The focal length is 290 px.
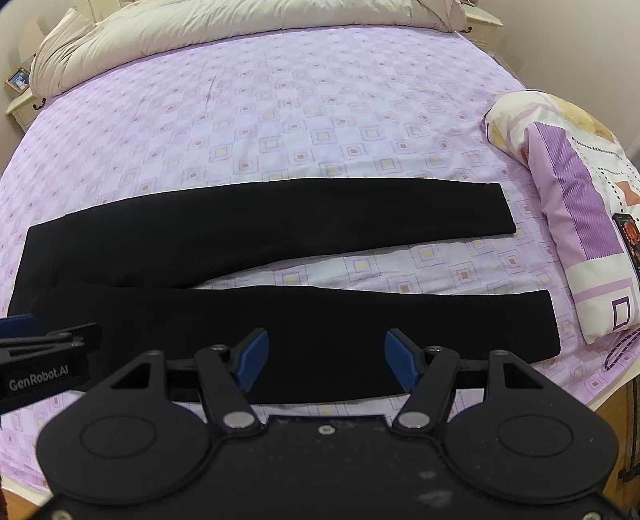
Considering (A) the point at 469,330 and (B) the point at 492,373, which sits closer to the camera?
(B) the point at 492,373

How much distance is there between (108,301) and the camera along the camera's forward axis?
7.73 inches

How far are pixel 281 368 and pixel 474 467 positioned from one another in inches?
5.98

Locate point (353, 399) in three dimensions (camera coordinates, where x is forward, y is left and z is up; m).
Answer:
(0.172, -0.017, -0.080)

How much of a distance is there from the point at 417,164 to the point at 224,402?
0.862 feet

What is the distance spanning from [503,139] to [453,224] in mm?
154

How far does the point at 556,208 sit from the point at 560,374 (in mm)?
147

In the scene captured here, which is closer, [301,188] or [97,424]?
[97,424]

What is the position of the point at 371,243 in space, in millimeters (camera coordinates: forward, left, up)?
(216, -33, 19)

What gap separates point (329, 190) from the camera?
0.242m

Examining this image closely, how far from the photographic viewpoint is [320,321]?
0.630 ft

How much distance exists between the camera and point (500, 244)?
0.714 feet

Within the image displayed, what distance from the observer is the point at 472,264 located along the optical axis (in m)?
0.206

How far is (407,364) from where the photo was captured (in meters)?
0.096

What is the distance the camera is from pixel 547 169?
0.721 ft

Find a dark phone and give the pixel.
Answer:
[629, 244]

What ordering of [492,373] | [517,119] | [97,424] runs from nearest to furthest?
1. [97,424]
2. [492,373]
3. [517,119]

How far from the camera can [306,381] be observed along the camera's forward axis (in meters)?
0.177
